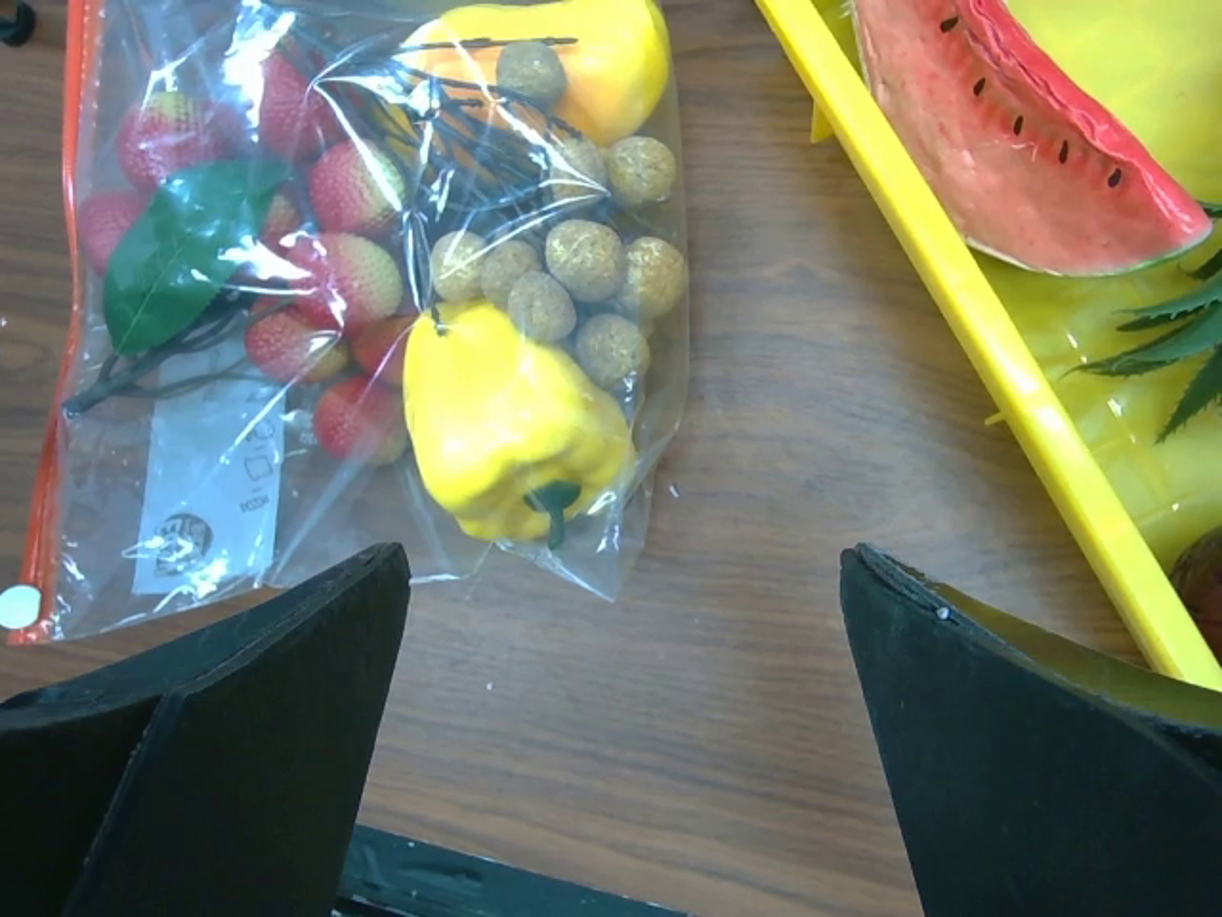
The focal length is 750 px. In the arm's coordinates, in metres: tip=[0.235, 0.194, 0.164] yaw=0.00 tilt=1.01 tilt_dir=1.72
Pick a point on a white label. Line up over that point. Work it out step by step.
White label: at (218, 434)
Going straight down, the gripper lands at: (712, 560)
Error right in the image ~ -0.193 m
Error up in the image ~ 0.051 m
Image right, in the arm's axes = (cos(yaw), sin(yaw)) = (cos(0.00), sin(0.00)) = (1.000, 0.000)
Image up, in the arm's axes = (-sin(yaw), cos(yaw)) = (0.000, 1.000)
Move = error right * image right + error up * image up = -0.193 * (1.000, 0.000) + 0.051 * (0.000, 1.000) = (-0.193, 0.051) m
New position = tip + move = (0.235, 0.194) + (-0.193, 0.051) = (0.042, 0.245) m
Distance to move = sqrt((-0.193)**2 + 0.051**2) = 0.200 m
Lined up already (within 0.02 m)? 0.200 >= 0.02, so no
